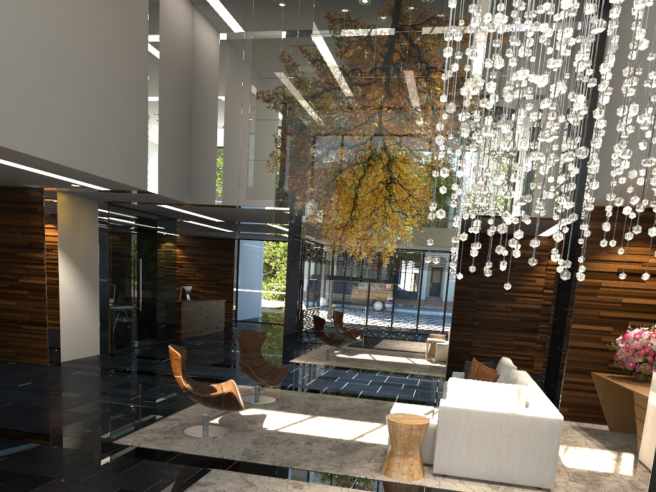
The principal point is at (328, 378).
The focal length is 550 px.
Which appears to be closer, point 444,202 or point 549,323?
point 444,202

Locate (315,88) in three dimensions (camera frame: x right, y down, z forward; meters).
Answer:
(-0.18, -4.16, 7.90)

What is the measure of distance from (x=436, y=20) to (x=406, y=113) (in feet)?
3.93

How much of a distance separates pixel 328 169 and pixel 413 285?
2251 millimetres

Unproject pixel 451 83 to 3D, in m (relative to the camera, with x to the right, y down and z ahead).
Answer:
(1.67, -4.01, 7.50)

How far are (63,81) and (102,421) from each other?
12.9 feet

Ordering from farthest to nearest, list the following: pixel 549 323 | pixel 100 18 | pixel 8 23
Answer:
pixel 549 323 → pixel 100 18 → pixel 8 23

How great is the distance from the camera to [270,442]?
5638 millimetres

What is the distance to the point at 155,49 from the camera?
8071mm

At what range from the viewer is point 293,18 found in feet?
28.5

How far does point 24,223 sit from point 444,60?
22.2 feet

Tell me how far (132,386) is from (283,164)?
3.92 metres

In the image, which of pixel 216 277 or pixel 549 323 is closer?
pixel 549 323

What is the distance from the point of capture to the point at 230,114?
915 cm

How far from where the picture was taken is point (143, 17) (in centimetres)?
772

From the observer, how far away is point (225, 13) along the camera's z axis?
351 inches

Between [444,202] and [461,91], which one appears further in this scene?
[444,202]

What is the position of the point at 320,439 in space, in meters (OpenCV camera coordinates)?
(-0.08, 0.64, 5.89)

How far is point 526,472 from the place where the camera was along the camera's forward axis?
4.77 metres

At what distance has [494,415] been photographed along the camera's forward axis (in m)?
4.75

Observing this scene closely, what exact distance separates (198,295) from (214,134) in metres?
10.3

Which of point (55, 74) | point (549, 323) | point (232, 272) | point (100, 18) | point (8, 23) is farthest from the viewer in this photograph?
point (232, 272)

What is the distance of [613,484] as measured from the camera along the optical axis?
5060 millimetres
